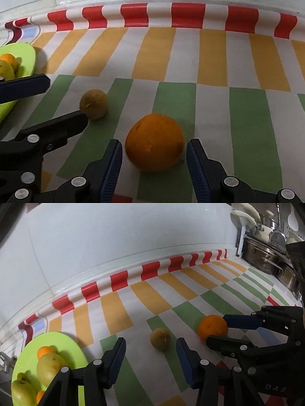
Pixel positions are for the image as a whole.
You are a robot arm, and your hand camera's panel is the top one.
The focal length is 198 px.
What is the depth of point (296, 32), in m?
0.220
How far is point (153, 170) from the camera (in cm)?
12.3
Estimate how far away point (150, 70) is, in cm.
21.0
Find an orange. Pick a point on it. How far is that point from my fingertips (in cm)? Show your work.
Where the fingertips would meet: at (155, 145), depth ~ 12.9 cm
Orange: at (155, 143), depth ~ 11.7 cm
Forward = object depth - fingertip depth = 11.7 - 12.9 = -1.2 cm
Right of the fingertips ~ 0.0 cm
Down from the fingertips ~ -0.5 cm
Distance = sqrt(forward**2 + right**2 + down**2) = sqrt((-1.2)**2 + 0.0**2 + (-0.5)**2) = 1.3 cm
